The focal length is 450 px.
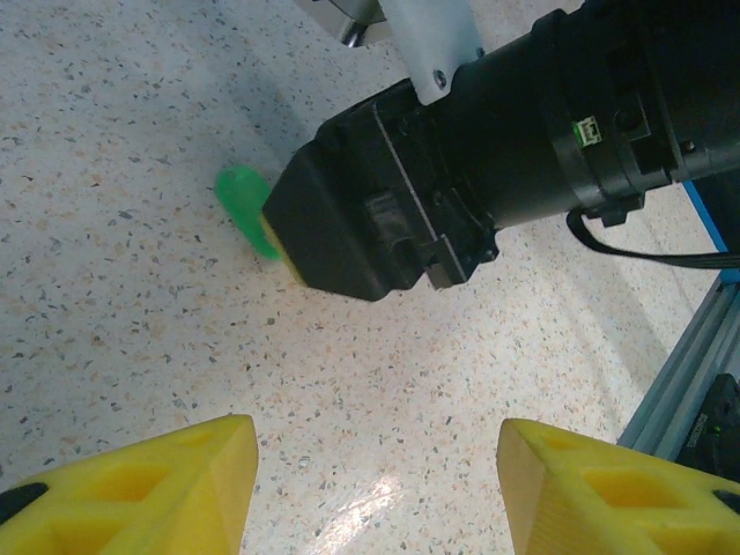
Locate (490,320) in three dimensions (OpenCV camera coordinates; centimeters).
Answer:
(7.5, 2.7, 28.1)

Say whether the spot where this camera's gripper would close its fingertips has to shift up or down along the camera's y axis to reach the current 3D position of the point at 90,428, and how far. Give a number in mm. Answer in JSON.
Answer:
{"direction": "down", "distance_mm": 19}

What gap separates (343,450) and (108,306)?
115 millimetres

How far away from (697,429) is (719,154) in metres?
0.365

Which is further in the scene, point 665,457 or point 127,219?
point 665,457

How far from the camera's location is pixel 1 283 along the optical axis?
6.05 inches

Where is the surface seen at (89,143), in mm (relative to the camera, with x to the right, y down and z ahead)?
(-115, -54, 183)

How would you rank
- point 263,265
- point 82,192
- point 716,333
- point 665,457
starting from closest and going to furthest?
point 82,192, point 263,265, point 665,457, point 716,333

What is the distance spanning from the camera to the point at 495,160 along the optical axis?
0.433ft

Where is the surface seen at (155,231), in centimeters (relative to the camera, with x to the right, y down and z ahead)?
(-8.9, -1.9, 18.7)

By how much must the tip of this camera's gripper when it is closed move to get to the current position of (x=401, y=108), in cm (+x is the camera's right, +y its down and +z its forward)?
(0.8, -8.2, 3.3)

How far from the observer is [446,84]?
135 millimetres

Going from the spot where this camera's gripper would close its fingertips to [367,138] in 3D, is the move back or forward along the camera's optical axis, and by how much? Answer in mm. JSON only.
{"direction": "forward", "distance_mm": 28}

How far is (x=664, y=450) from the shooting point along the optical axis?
0.346 metres

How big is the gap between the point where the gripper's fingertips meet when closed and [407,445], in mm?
139

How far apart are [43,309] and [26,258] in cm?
2.0

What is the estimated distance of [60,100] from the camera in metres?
0.181

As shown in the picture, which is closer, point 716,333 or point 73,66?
point 73,66

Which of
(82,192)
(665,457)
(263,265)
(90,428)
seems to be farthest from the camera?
(665,457)

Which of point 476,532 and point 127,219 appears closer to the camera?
point 127,219

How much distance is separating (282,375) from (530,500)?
0.139m

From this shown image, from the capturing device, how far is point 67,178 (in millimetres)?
175

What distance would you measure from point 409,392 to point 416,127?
0.475 ft

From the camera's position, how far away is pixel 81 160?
0.588 ft

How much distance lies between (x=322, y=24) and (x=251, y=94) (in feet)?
0.334

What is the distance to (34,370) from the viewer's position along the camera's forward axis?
0.152 meters

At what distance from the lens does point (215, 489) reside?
0.073 metres
